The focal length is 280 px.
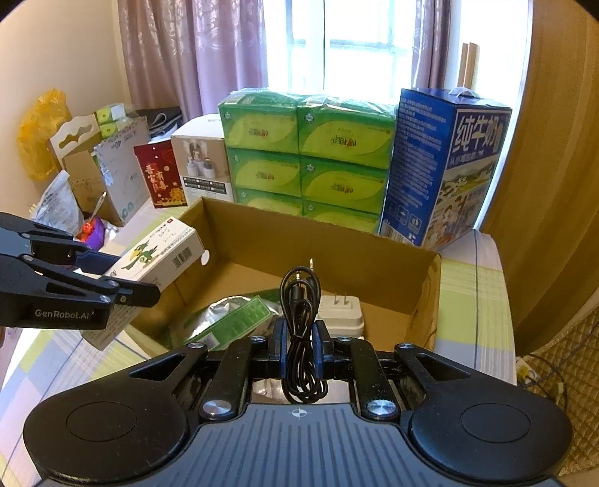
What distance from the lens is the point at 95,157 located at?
851 mm

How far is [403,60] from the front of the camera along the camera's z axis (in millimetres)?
1059

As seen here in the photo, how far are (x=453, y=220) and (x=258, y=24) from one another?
1225 millimetres

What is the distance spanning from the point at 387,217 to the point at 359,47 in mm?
1218

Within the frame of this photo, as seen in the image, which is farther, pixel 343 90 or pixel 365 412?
pixel 343 90

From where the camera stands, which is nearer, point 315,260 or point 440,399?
point 440,399

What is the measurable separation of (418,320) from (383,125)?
0.807ft

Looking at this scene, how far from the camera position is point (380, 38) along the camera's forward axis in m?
1.035

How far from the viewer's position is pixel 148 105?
57.90 inches

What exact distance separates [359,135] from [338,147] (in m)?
0.036

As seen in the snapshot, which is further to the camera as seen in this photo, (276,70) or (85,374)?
(276,70)

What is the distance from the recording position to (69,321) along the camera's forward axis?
0.107m

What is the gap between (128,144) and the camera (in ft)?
3.360

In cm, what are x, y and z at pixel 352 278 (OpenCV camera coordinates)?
(7.3, 2.7, 37.9)

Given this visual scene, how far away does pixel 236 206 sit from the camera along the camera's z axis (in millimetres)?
372

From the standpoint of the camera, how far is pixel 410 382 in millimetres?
71

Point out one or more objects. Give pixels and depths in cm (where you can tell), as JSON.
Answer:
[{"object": "coiled black cable", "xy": [300, 299]}, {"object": "green packet", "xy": [240, 318], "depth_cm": 30.4}]

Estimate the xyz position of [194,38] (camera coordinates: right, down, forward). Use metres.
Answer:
(-0.550, -1.156, 1.054)
